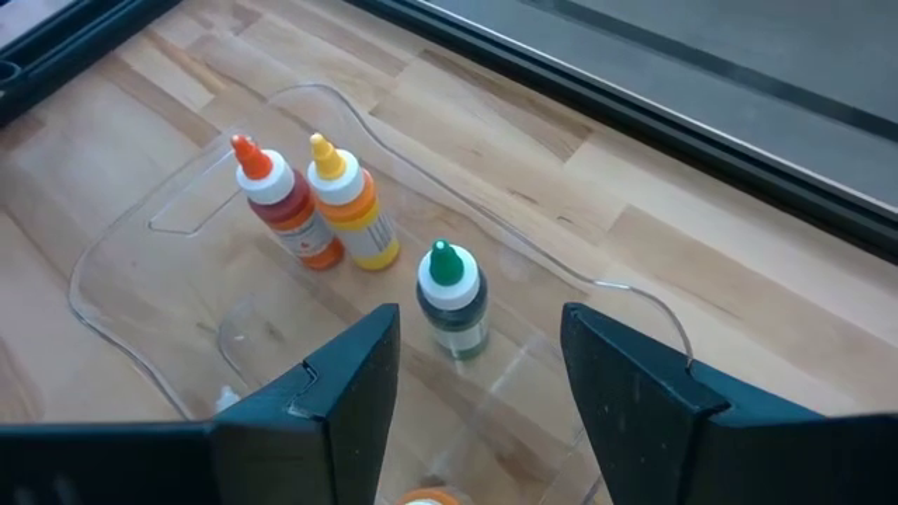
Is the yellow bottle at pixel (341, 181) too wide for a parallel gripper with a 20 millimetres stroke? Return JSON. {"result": true}
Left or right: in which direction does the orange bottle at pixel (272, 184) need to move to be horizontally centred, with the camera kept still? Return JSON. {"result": "right"}
